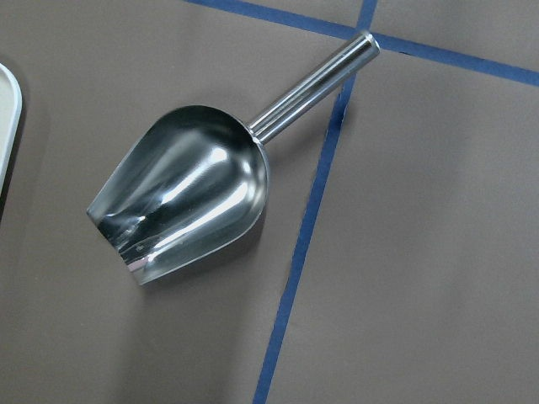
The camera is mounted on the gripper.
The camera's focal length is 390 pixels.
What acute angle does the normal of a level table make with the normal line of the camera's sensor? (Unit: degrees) around 5 degrees
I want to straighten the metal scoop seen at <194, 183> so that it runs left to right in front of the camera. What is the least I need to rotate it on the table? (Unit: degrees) around 38 degrees
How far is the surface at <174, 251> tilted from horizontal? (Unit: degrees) around 17 degrees
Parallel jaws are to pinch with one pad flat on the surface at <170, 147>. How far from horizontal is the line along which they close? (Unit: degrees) around 68 degrees
